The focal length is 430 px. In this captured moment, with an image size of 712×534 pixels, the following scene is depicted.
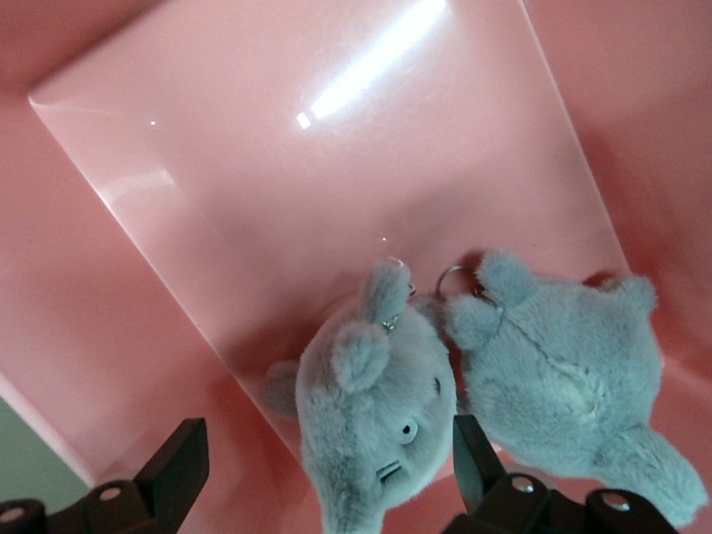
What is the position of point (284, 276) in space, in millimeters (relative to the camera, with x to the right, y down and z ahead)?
(-39, 4, 226)

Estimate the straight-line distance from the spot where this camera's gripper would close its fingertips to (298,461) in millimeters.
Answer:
117

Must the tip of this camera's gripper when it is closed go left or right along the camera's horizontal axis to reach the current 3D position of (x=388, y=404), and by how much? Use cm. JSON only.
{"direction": "right", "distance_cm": 2.2}

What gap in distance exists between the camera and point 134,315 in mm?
197

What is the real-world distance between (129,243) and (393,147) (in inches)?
5.53

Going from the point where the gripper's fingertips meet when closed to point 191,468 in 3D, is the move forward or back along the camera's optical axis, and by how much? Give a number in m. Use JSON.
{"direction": "back", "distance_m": 0.028}

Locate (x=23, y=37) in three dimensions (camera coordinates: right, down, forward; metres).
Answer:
(-0.130, -0.090, 0.167)

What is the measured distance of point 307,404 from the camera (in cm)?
17.2

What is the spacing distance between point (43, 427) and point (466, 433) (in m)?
0.135

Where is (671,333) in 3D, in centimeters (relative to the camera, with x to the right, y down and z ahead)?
(16.6, 3.4, 22.7)

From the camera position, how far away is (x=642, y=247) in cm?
21.0

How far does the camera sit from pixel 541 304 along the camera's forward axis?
18.9cm

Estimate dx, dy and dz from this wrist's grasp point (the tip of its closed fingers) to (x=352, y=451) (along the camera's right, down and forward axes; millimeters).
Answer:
(8, 8, -4)

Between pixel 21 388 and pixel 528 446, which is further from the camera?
pixel 528 446

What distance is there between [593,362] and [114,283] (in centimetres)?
20.9

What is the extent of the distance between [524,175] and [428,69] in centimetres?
7.0

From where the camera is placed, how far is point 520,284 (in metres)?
0.191

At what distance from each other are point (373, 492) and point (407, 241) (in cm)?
11.7

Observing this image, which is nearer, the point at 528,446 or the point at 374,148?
the point at 528,446

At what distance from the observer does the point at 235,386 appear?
0.241m

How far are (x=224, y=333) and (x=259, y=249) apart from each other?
2.06 inches

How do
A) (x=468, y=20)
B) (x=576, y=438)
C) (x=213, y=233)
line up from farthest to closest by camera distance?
(x=213, y=233) → (x=468, y=20) → (x=576, y=438)

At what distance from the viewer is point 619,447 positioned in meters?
0.168

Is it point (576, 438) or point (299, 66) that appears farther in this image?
point (299, 66)

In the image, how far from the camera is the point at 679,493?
6.12 inches

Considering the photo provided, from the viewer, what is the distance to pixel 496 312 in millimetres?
195

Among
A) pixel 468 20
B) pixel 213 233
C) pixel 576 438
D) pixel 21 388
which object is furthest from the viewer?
pixel 213 233
